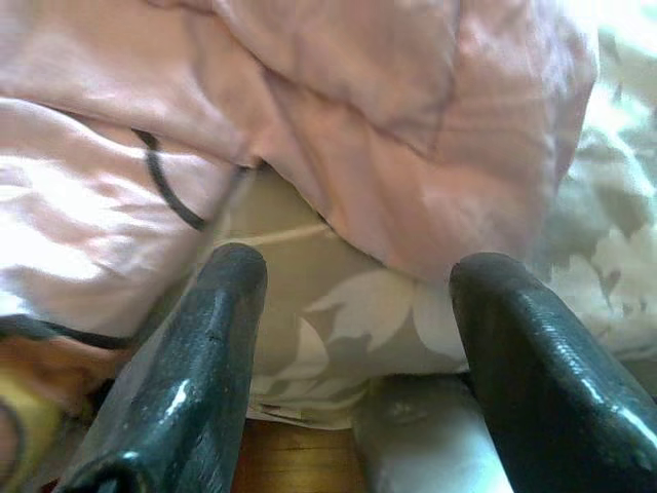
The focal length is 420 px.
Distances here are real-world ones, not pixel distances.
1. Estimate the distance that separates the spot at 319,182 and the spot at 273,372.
~105 millimetres
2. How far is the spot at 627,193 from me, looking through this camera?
~177 millimetres
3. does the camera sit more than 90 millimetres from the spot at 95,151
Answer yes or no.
Yes
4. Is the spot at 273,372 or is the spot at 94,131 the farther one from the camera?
The spot at 273,372
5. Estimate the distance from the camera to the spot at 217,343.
~62 millimetres
